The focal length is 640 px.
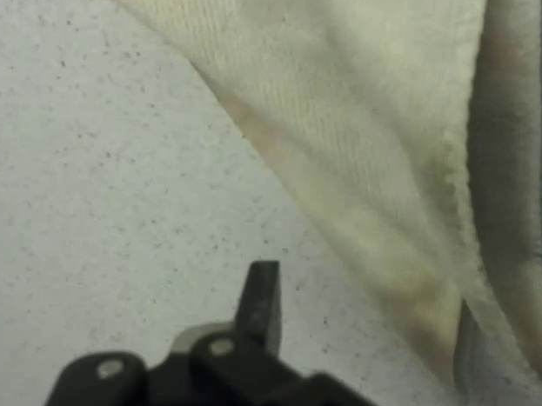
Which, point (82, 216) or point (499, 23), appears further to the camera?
point (82, 216)

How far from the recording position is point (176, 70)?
23.9 cm

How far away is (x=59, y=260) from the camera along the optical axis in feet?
1.044

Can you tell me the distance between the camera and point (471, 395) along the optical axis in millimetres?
229

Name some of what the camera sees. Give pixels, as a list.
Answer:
- cloth (367, 69)

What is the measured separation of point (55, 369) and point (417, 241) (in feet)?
0.781

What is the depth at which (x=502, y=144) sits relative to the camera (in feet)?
0.590

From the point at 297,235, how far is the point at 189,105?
63mm

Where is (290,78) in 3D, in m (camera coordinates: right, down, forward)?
(0.006, -0.040, 0.204)

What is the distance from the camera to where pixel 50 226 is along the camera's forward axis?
12.25 inches

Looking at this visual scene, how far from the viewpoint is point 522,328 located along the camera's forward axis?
7.67 inches

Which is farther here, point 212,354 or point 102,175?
point 102,175

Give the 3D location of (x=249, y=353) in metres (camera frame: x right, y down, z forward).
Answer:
(-0.004, 0.027, 0.115)

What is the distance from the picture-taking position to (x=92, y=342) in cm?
33.1

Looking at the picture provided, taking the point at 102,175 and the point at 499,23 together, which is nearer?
the point at 499,23

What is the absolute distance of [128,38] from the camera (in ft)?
0.802

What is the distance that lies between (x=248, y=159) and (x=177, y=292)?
8.0 centimetres
